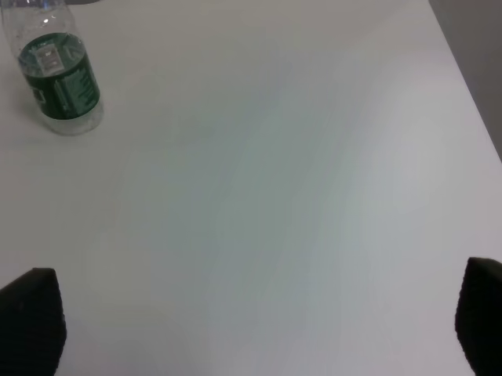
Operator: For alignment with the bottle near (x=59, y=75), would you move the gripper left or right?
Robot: left
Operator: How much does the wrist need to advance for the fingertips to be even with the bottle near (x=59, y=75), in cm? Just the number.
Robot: 29.1
